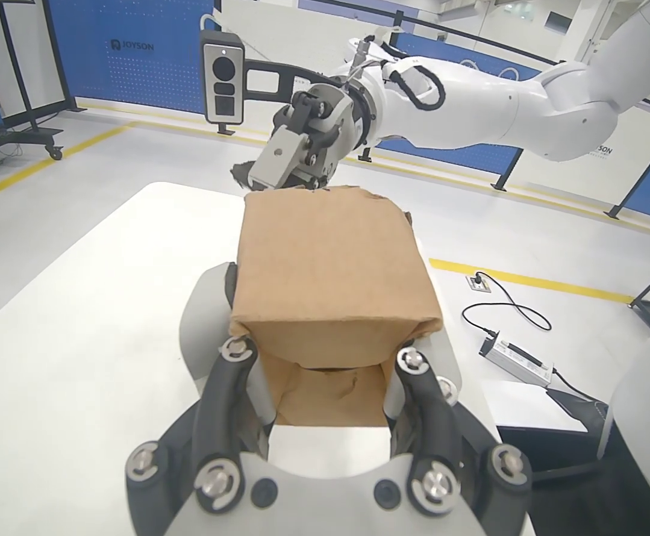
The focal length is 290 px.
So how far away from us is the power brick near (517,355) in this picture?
~45.1 inches
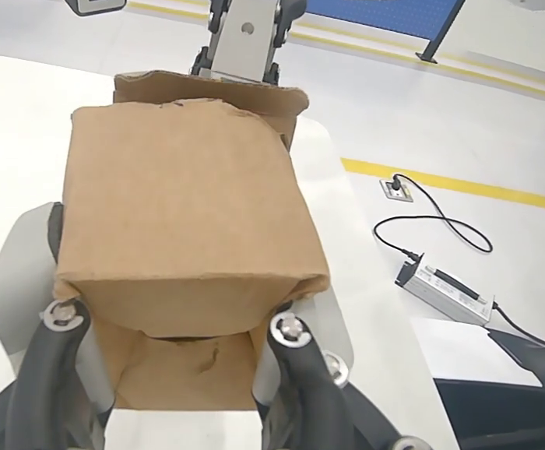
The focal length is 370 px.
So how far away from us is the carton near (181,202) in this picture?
~4.0 inches
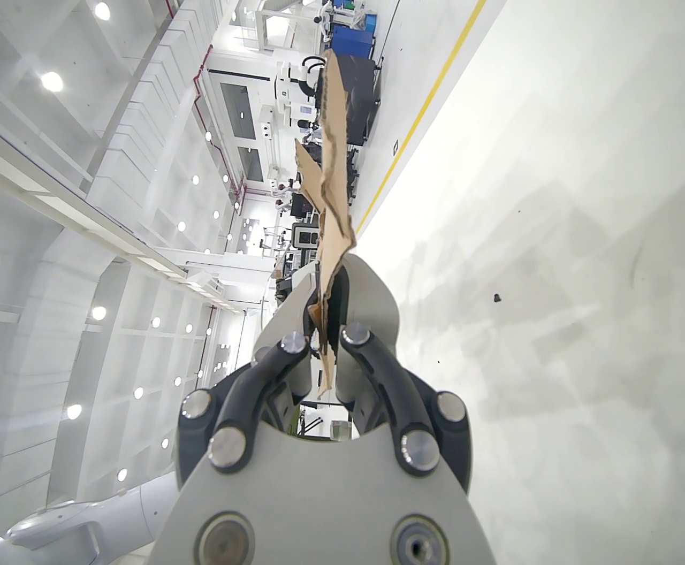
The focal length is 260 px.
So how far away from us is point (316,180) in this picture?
~5.1 inches
